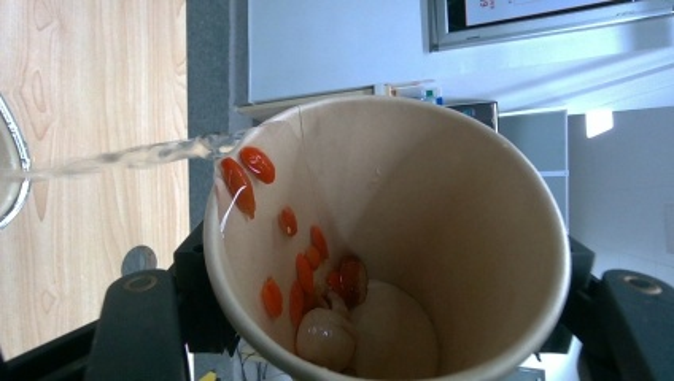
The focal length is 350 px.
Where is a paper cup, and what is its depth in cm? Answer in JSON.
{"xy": [425, 196], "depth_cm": 11.5}
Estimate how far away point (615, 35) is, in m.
1.17
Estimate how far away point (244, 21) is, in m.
1.63
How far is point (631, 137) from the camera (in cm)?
219.3
